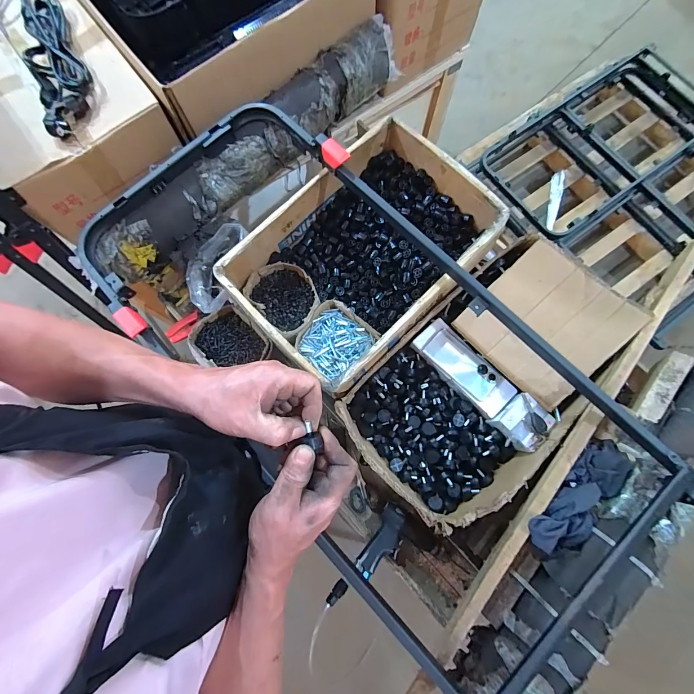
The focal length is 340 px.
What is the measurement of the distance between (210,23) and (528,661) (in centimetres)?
131.7

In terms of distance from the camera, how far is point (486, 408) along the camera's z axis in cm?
69.9

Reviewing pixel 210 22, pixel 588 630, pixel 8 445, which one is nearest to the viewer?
pixel 8 445

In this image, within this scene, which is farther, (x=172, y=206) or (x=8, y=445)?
(x=172, y=206)

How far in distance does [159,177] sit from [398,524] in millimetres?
864

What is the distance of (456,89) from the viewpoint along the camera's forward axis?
6.090 feet

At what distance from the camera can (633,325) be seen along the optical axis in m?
0.634

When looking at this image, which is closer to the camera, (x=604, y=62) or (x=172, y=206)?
(x=172, y=206)

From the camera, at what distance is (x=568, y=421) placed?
0.633 m

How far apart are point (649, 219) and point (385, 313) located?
1.578 m

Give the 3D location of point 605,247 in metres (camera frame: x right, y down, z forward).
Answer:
(1.173, -0.453, 1.527)

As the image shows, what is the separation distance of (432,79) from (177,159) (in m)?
0.835

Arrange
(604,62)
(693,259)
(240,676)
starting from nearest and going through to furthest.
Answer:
(240,676) → (693,259) → (604,62)

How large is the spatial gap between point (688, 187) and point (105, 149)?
223.1cm

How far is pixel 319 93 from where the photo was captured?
0.737 meters

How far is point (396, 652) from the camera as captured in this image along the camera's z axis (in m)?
1.267

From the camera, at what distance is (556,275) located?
27.01 inches

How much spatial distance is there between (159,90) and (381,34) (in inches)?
20.18

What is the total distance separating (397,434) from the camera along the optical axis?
72.9cm

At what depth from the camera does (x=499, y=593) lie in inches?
22.36

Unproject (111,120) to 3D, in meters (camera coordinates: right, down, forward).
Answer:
(-0.454, -0.435, 0.648)

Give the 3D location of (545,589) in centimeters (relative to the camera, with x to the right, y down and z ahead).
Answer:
(32.0, 39.0, 54.2)

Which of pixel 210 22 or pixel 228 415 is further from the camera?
pixel 210 22
